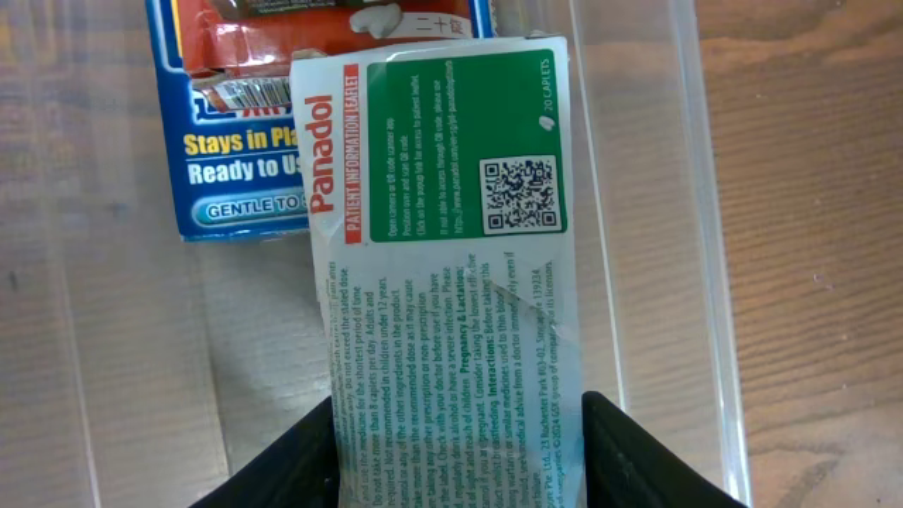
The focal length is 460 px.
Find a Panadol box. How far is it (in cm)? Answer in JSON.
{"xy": [445, 268], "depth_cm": 8.0}
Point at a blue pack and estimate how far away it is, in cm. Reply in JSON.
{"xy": [232, 155], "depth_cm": 13.1}
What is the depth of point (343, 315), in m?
0.08
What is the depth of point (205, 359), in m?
0.16
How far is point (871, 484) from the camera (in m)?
0.21
